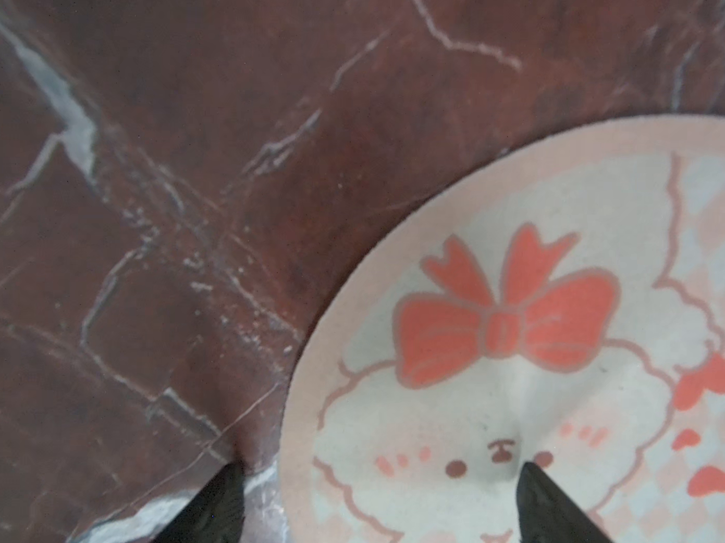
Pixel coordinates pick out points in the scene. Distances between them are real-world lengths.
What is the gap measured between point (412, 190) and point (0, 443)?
12.0 cm

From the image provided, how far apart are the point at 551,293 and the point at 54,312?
0.12m

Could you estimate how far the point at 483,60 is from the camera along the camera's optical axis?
0.07 metres

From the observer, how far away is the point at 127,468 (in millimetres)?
96

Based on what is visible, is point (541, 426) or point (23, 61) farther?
point (541, 426)

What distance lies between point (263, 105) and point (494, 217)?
0.05 m

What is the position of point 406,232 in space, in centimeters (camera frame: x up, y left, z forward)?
(0.8, -1.0, 7.8)

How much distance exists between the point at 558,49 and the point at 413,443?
92 millimetres

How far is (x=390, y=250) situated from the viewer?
78 millimetres

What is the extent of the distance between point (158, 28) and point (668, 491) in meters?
0.17

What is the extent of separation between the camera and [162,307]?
0.08 m

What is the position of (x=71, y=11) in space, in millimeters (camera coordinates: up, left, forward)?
(43, 52, 66)

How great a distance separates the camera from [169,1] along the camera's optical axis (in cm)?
6.6

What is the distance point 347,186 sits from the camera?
0.249ft

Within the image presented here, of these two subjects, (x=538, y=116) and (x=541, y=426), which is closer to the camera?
(x=538, y=116)

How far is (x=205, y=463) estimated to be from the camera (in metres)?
0.10

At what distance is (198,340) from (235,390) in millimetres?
15

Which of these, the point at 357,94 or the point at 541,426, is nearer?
the point at 357,94

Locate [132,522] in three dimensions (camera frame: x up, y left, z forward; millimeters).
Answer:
(-67, 66, 102)

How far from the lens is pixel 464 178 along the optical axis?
2.97 inches

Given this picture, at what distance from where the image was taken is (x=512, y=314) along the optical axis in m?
0.08
